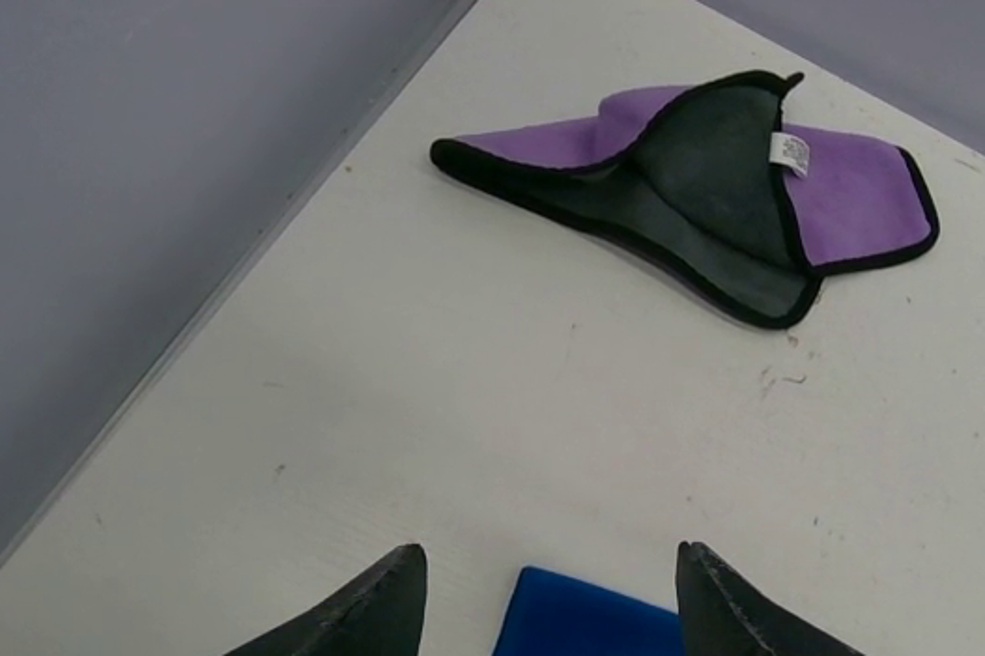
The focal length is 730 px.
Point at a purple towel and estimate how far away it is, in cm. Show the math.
Location: (666, 174)
Edges: (652, 258), (743, 73)
Size in pixels = sqrt((743 - 652)**2 + (258 - 73)**2) = 206 px
Physical size ~ 13.1 cm
Depth = focal length * physical size / size in pixels = 730 * 13.1 / 206 = 46.4 cm
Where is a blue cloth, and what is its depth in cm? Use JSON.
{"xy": [571, 630], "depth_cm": 37.5}
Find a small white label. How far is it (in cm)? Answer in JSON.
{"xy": [791, 150], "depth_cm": 49.4}
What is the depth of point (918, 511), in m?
0.443
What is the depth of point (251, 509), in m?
0.369
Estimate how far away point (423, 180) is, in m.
0.459
